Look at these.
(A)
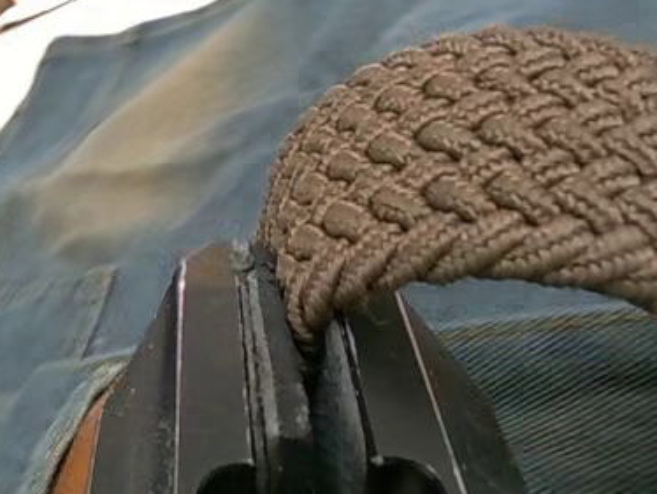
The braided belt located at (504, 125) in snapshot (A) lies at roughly 7 centimetres from the camera.
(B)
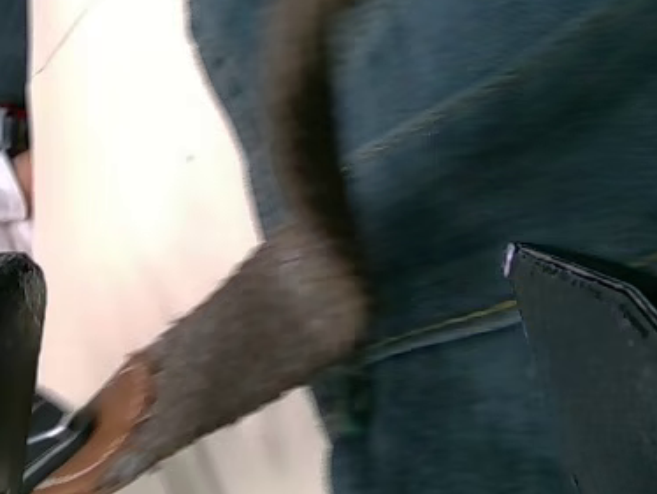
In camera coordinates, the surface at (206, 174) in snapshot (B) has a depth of 29 centimetres.
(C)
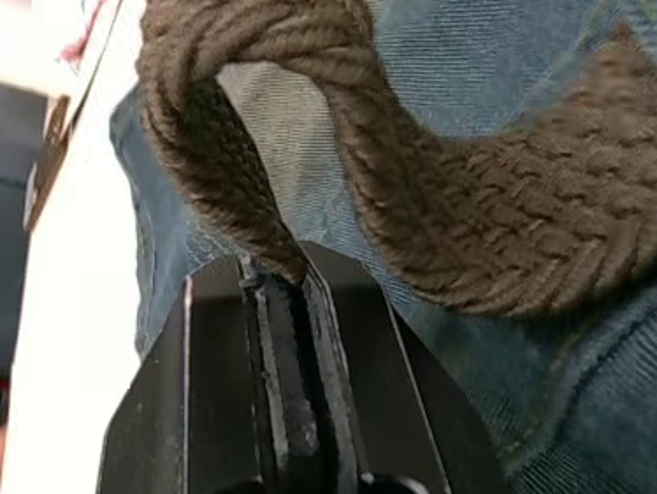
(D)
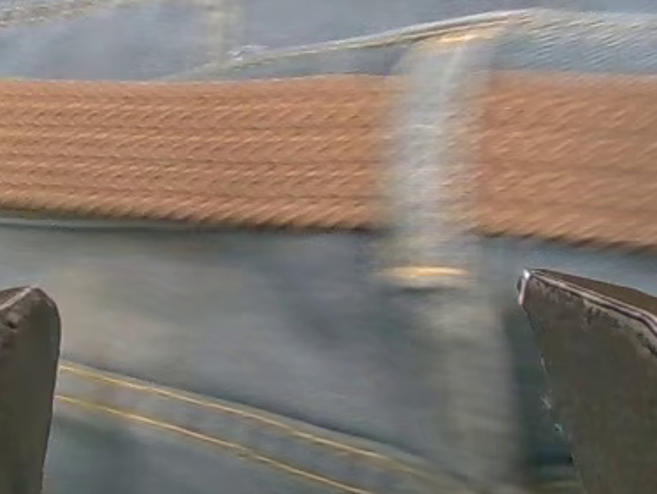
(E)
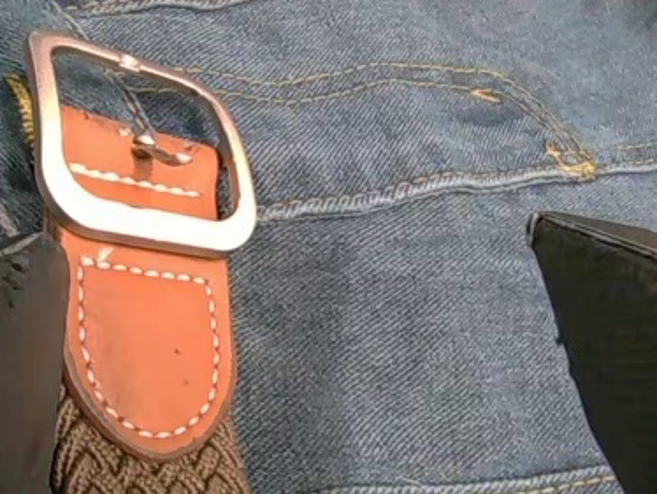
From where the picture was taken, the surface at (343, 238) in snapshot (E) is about 14 centimetres away.
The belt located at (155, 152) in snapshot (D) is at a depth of 13 centimetres.
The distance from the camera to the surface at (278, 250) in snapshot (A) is 8 centimetres.
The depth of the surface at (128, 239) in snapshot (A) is 27 centimetres.
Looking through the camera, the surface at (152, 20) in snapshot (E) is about 15 centimetres away.
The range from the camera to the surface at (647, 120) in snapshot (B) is 11 centimetres.
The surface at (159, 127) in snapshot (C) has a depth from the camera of 7 centimetres.
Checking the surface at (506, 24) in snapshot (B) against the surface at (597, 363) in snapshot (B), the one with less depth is the surface at (597, 363) in snapshot (B).
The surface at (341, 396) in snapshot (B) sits 18 centimetres from the camera.
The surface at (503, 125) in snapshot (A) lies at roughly 7 centimetres from the camera.
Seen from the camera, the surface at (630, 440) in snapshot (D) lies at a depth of 8 centimetres.
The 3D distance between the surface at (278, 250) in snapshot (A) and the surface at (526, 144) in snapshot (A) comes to 3 centimetres.
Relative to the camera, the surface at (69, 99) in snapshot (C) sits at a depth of 73 centimetres.
